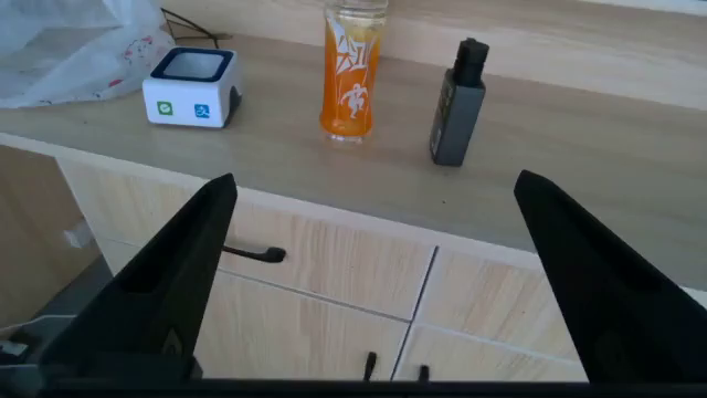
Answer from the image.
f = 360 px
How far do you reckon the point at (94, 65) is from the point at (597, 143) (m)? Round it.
0.73 m
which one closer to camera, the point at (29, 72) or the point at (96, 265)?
the point at (29, 72)
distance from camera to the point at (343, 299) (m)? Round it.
0.46 m
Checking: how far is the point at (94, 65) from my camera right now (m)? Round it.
0.50 m
